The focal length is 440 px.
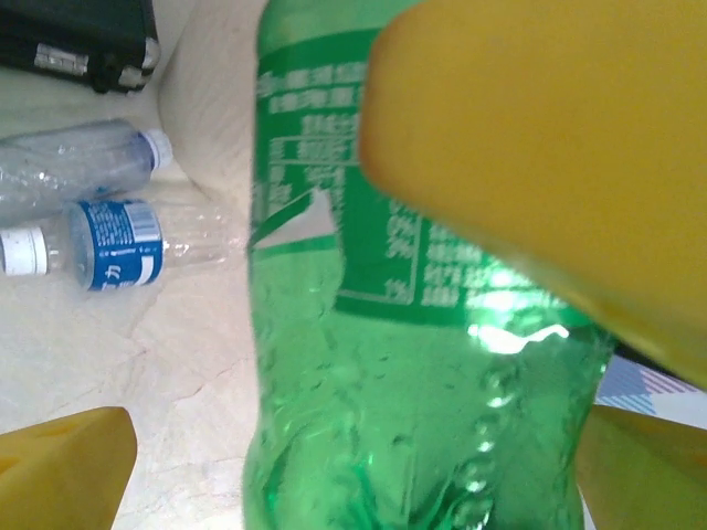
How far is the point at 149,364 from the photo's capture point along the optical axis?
1.102 feet

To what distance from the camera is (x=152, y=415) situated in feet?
1.078

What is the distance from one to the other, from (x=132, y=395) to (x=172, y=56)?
0.918 ft

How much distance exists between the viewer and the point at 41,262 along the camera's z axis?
270mm

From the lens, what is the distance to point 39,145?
0.919 feet

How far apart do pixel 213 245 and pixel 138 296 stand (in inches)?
2.83

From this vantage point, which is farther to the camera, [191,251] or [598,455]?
[191,251]

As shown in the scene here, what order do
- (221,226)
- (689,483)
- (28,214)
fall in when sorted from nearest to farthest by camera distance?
(689,483)
(28,214)
(221,226)

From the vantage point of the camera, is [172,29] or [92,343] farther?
[172,29]

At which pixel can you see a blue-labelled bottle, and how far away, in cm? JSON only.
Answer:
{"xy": [111, 243], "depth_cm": 28.1}

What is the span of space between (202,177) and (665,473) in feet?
1.284

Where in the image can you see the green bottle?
(420, 420)

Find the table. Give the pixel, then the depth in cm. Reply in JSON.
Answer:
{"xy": [166, 364], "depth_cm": 34.4}

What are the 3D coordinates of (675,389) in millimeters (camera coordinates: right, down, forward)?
(438, 164, 572)

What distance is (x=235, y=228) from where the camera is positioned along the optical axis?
0.390m

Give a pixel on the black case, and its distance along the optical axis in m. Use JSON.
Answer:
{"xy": [77, 44], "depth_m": 0.308}

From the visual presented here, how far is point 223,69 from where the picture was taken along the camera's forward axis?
1.000ft

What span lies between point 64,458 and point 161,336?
297 millimetres

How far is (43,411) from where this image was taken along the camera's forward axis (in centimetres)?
28.5

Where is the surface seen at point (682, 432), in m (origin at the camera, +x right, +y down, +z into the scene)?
(0.059, 0.029, 0.076)

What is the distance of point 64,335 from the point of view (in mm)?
304

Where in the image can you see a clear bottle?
(77,166)
